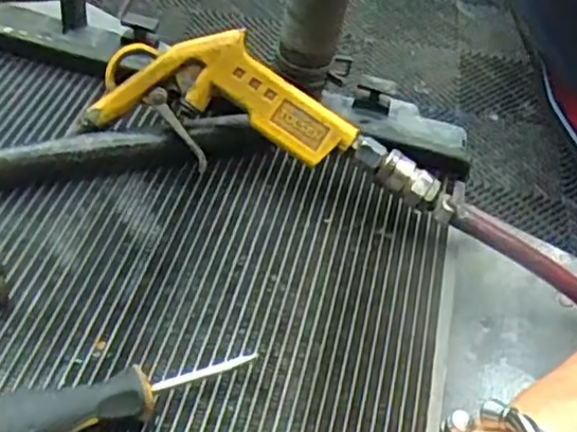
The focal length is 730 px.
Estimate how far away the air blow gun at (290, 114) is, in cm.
42.0
